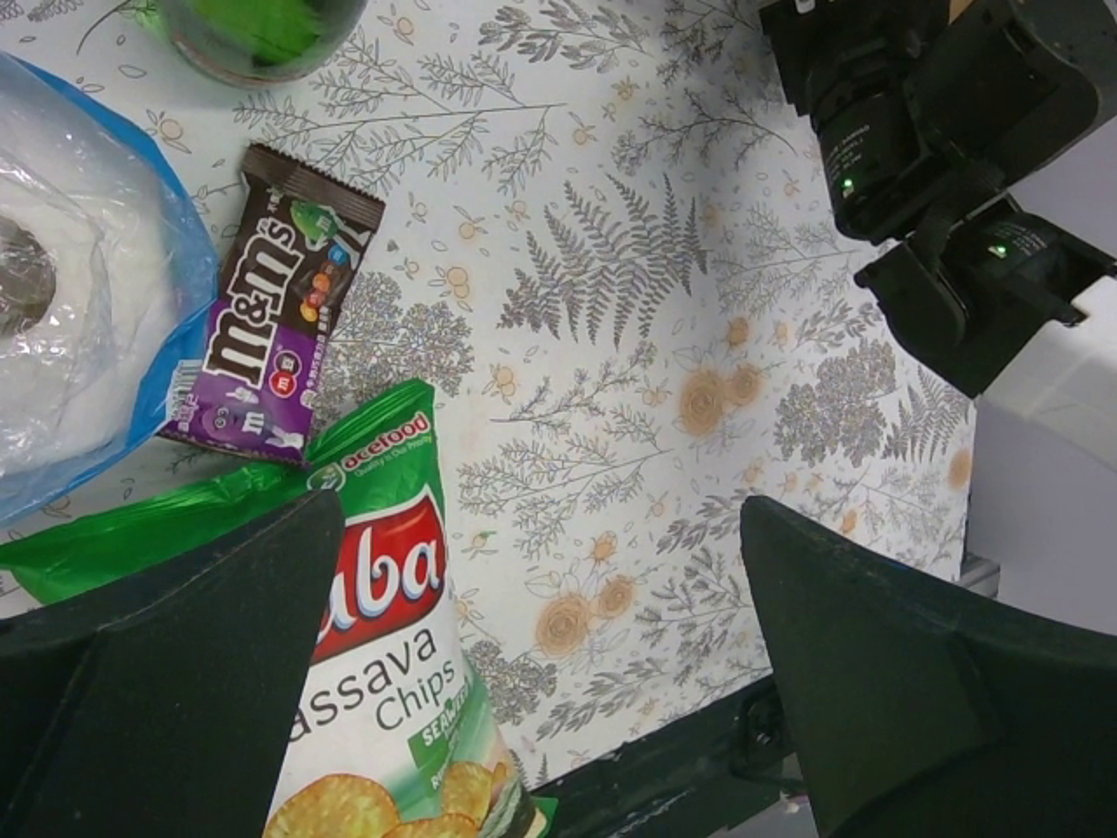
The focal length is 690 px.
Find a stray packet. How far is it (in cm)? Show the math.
Location: (269, 306)
Opposite edges: (231, 453), (317, 171)
Size in the image = sqrt((317 - 231)^2 + (453 - 171)^2) = 295 px
True size: about 12.9 cm
Depth = focal length * true size / size in the image = 690 * 12.9 / 295 = 30.2 cm
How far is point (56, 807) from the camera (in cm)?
6.8
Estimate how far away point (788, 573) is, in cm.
12.2
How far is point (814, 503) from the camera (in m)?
0.547
